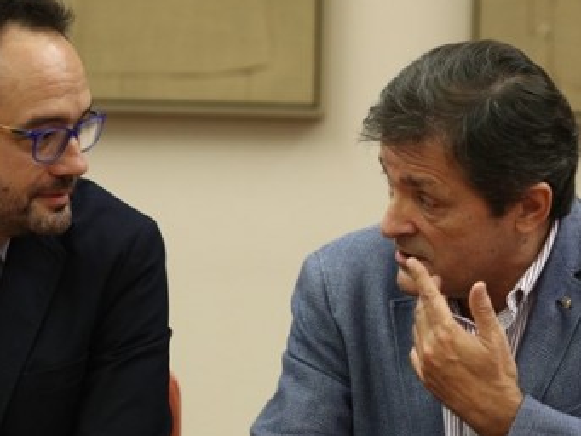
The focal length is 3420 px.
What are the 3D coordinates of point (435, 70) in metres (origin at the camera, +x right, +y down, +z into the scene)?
(0.22, -0.22, 5.15)

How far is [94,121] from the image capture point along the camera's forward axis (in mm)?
5552

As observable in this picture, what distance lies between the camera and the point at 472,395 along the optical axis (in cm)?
501

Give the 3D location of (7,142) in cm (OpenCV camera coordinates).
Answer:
(-45, -12, 547)

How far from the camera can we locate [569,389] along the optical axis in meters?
5.27

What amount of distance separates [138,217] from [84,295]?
26 centimetres

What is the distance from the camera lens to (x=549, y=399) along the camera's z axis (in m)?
5.28

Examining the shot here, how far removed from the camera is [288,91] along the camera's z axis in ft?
24.9

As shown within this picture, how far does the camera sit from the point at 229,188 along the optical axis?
7774 mm

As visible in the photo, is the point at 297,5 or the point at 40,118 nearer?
the point at 40,118

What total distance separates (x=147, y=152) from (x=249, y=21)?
1.35ft

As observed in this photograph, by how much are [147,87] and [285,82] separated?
0.32 m

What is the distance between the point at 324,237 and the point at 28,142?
7.78 ft

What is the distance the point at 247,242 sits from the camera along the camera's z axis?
781 centimetres

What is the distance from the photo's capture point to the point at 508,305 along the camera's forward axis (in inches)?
213

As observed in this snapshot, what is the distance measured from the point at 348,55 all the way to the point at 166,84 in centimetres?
41

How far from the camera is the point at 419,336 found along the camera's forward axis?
5.13m

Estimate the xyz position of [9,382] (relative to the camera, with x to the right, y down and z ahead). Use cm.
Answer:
(-45, 26, 545)

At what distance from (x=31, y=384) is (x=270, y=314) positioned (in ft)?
7.88

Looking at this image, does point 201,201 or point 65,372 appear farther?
point 201,201

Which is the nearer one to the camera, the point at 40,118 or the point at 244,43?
the point at 40,118
